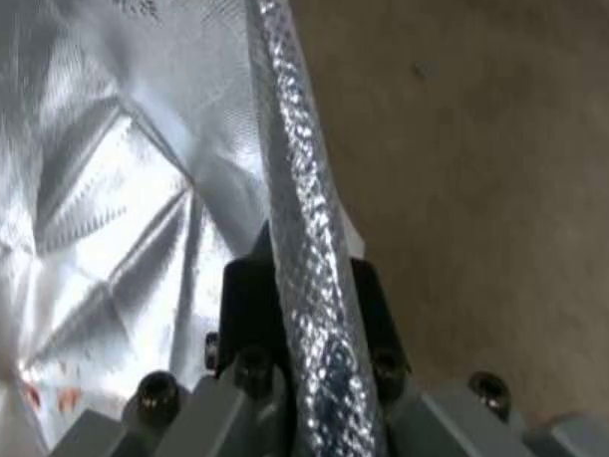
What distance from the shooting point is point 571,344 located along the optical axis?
44.8cm

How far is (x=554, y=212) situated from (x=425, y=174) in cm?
13.1

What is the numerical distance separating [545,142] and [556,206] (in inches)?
3.06

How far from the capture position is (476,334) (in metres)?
0.454

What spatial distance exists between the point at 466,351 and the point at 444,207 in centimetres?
13.3

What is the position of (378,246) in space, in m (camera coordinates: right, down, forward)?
(0.073, 0.014, 0.507)

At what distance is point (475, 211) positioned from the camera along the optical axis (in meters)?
0.531

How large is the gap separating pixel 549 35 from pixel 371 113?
27.7 cm

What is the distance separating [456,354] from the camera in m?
0.442

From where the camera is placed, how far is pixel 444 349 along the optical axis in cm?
44.5

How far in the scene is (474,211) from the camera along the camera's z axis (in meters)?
0.531

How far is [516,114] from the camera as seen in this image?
612 millimetres

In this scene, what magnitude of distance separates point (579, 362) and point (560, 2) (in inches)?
18.33

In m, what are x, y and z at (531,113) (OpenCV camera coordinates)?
(0.270, -0.104, 0.614)

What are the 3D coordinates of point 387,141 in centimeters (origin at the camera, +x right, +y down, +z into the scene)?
(9.6, -7.7, 59.0)

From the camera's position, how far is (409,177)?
1.828 ft

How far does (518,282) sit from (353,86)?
281 millimetres

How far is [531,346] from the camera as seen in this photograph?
1.466 feet
